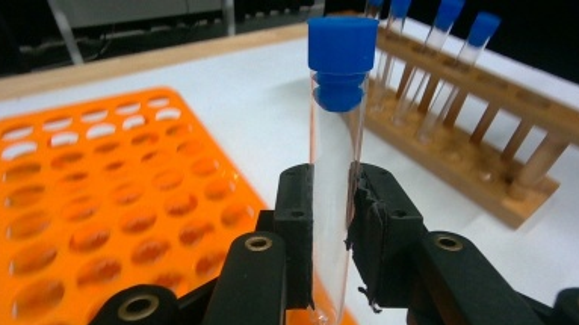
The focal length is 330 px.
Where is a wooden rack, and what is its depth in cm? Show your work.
Location: (508, 185)
Edges: (449, 182), (496, 75)
Size in the image = √((496 - 449)² + (182 - 75)²) = 117 px
True size ≈ 8.9 cm
Distance from the camera = focal length × true size / size in the image = 330 × 8.9 / 117 = 25.1 cm
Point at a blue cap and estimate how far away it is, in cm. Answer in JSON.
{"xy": [487, 21], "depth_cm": 23.0}
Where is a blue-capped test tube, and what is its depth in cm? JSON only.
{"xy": [340, 35], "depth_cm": 6.0}
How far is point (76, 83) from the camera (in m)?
0.386
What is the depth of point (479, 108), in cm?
38.2
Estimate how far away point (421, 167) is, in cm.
29.7
